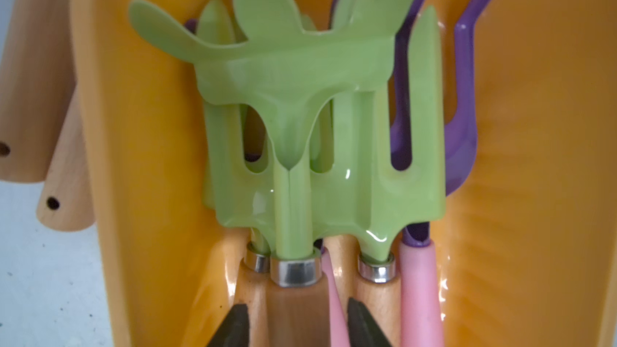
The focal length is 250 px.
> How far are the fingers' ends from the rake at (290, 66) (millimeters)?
83 mm
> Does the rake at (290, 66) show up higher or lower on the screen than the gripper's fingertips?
higher
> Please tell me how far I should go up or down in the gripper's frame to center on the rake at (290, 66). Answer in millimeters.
81 mm up
